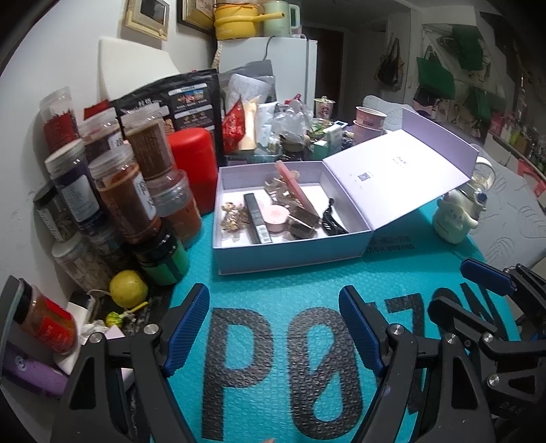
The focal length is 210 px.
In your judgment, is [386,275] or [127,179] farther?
[386,275]

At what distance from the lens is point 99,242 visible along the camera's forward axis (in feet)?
0.688

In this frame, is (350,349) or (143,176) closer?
(350,349)

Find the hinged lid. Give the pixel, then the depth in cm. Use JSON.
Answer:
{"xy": [399, 177], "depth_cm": 30.4}

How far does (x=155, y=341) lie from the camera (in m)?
0.066

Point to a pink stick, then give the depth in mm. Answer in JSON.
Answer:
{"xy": [293, 184], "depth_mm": 357}

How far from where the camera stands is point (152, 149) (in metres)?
0.235

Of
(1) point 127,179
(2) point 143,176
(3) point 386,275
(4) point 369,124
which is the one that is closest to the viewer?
(1) point 127,179

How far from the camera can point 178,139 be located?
30.2 centimetres

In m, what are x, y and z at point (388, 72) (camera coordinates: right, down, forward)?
(1.243, -1.674, 1.478)

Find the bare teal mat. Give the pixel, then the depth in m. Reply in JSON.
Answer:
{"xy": [273, 276], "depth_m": 0.292}

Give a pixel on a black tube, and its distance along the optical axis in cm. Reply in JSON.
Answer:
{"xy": [258, 218], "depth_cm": 32.5}

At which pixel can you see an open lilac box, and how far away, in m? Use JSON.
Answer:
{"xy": [290, 256], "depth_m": 0.282}

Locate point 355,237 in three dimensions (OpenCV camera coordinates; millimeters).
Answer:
(118, 10, 278)

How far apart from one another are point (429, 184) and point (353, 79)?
3.478 metres

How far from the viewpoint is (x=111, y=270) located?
0.243m

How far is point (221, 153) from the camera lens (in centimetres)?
47.0

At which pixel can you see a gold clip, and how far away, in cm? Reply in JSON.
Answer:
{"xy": [234, 215], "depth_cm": 34.6}

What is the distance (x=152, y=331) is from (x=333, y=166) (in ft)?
1.358

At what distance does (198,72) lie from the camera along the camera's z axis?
13.11 inches

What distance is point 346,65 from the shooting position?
2.650 m

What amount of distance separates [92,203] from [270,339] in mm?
278

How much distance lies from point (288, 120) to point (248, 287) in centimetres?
41.7
